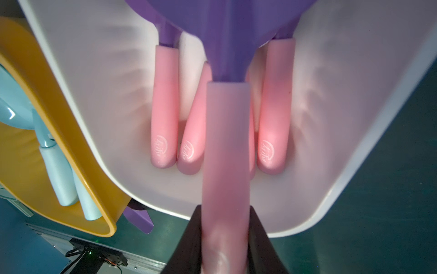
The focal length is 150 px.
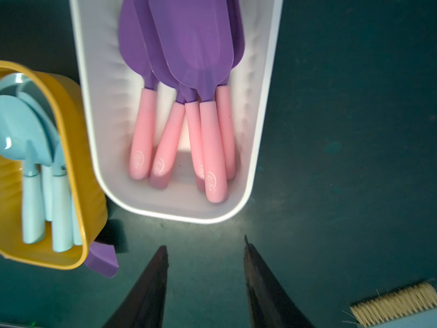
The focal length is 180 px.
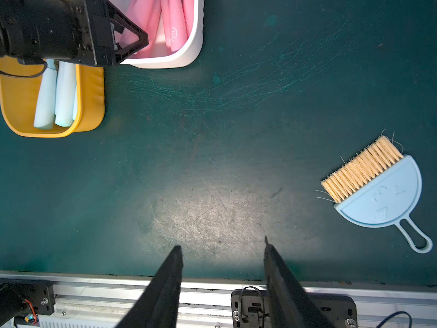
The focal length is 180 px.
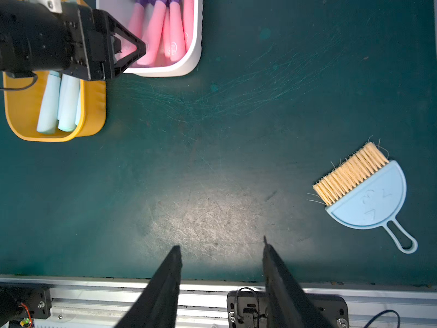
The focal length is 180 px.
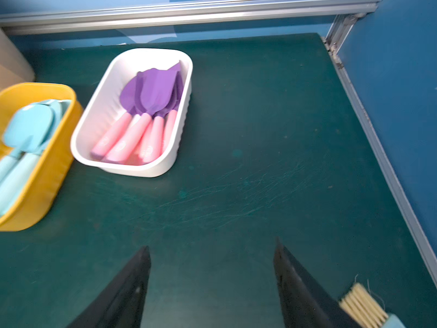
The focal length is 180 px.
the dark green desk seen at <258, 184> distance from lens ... 12.5 inches
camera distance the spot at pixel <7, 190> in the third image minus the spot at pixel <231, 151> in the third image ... 4.3 inches
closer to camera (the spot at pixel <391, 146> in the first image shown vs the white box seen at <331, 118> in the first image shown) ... the white box seen at <331, 118> in the first image shown
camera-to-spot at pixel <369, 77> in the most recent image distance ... 15.9 inches
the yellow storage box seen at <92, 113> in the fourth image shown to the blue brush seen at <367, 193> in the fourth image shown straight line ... 18.5 inches
